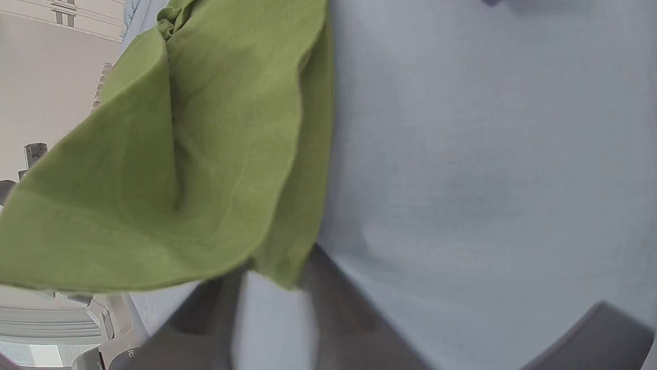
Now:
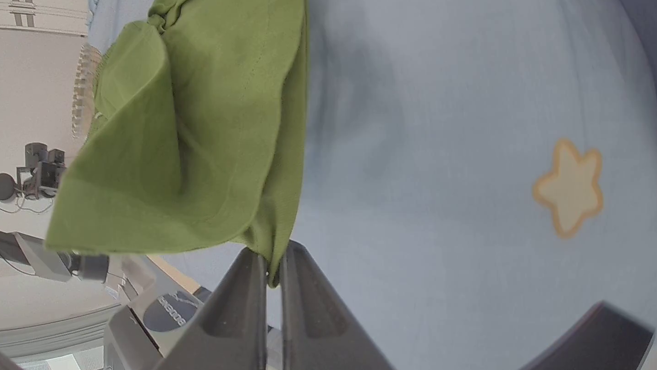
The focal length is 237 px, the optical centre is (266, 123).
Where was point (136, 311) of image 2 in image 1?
[104, 356]
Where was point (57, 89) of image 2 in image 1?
[87, 89]
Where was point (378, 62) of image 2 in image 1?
[382, 282]
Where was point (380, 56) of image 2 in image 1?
[386, 274]
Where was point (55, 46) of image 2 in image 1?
[91, 48]
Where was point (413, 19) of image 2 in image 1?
[458, 240]
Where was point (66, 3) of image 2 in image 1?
[106, 9]
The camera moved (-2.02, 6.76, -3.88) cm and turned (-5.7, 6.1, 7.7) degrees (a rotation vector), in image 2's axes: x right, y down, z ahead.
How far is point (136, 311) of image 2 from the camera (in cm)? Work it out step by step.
In image 1: (104, 356)
Lens distortion: too large to triangulate
Depth by eye: about 24.4 cm
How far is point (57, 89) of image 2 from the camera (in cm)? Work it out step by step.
In image 1: (87, 89)
Lens distortion: too large to triangulate
Depth by eye: about 213.4 cm
